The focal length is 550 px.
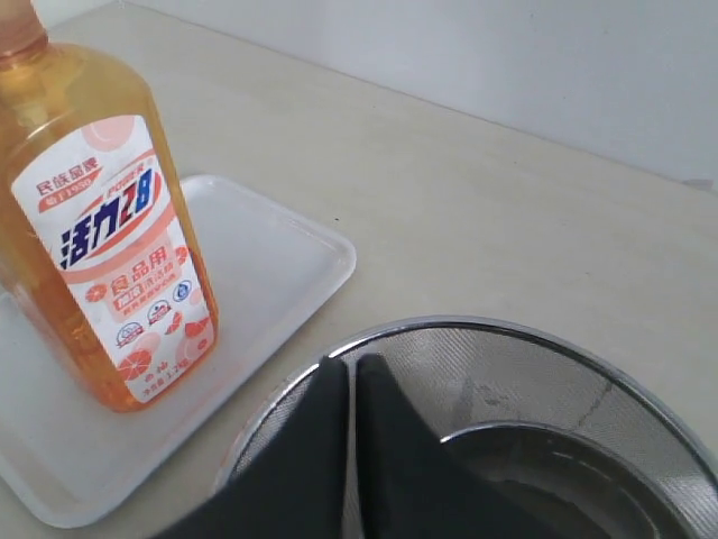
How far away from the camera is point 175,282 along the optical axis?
1.006 feet

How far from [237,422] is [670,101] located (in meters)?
0.417

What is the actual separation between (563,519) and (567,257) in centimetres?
21.8

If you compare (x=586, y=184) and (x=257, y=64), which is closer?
(x=586, y=184)

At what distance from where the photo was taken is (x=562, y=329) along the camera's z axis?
37.8 centimetres

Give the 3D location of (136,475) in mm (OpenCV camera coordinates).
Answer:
(-123, 127, 311)

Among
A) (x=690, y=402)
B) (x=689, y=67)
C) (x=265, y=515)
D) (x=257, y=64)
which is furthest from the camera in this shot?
(x=257, y=64)

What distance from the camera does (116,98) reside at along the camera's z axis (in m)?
0.233

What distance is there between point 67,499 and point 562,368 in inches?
10.82

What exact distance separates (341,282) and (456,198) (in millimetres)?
145

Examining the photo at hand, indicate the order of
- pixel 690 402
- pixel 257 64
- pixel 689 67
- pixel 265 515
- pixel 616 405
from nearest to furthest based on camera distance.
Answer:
pixel 265 515 < pixel 616 405 < pixel 690 402 < pixel 689 67 < pixel 257 64

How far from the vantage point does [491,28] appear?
0.514 metres

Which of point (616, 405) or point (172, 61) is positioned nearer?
point (616, 405)

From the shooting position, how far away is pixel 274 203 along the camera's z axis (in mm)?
480

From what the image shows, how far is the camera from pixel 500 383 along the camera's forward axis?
29.9 centimetres

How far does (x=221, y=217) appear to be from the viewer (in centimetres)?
47.4

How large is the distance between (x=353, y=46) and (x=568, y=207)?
0.307 metres

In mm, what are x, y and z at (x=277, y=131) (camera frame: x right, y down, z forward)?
(-82, -120, 575)

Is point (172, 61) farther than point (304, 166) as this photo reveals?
Yes

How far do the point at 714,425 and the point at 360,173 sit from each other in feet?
1.083

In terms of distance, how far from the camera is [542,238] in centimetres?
44.5

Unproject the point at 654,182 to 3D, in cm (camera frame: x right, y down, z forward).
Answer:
(26.4, -5.8, 49.5)

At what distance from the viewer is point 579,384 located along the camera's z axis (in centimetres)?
27.9
